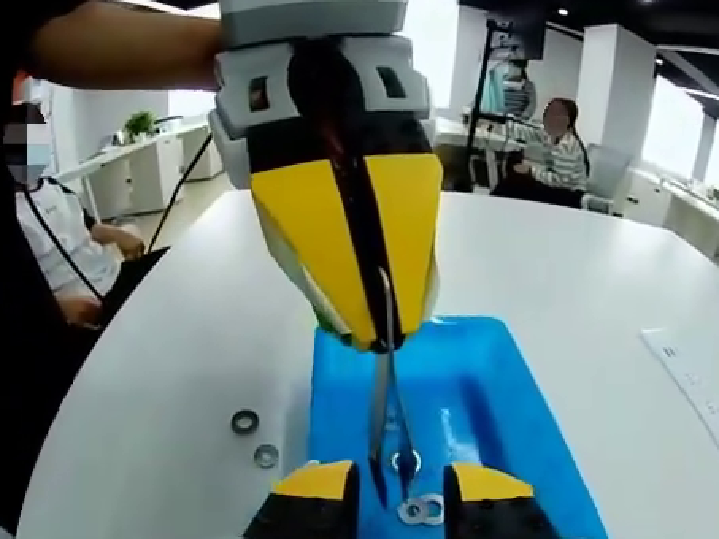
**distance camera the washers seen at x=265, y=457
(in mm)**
Approx. 173 millimetres

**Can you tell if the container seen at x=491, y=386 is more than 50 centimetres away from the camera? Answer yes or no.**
No

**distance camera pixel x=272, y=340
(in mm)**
Approx. 267 millimetres

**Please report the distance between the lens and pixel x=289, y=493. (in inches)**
Approx. 3.1 inches

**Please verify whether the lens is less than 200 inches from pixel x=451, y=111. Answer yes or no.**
Yes

